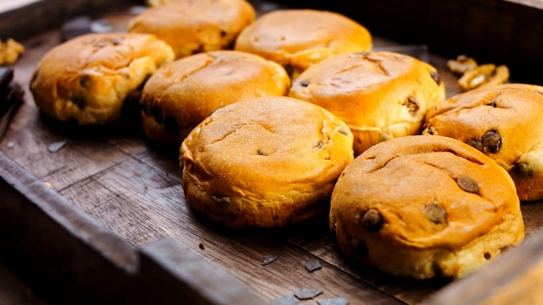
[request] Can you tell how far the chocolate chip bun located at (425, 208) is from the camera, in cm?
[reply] about 39.6 cm
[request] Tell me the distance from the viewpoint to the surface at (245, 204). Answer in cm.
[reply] about 43.5 cm
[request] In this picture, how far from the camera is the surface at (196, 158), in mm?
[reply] about 452 mm
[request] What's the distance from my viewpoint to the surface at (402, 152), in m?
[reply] about 0.432 m
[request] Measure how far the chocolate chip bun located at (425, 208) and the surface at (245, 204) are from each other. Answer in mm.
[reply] about 88 mm
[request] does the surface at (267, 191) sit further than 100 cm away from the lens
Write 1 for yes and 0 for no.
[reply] 0
